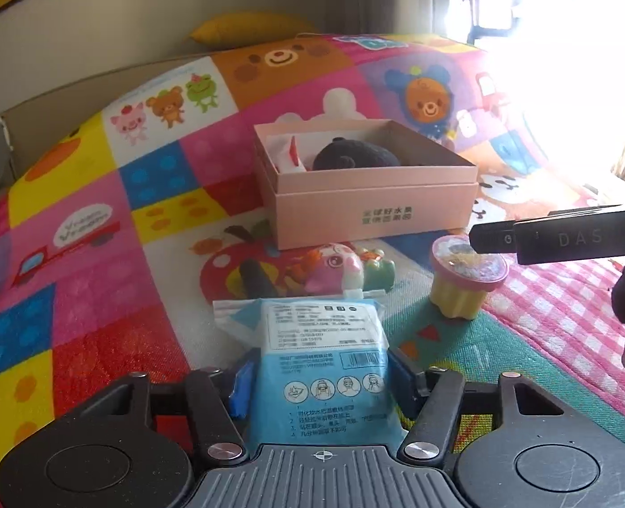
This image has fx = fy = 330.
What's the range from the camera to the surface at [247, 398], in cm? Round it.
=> 11 cm
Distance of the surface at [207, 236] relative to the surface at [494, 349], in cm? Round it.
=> 26 cm
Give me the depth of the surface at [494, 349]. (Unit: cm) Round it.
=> 19 cm
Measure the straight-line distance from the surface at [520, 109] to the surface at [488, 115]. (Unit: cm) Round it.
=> 11 cm
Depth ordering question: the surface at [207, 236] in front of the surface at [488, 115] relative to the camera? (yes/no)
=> Yes
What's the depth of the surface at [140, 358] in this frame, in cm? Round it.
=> 18 cm
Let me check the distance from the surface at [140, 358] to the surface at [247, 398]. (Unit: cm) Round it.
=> 11 cm
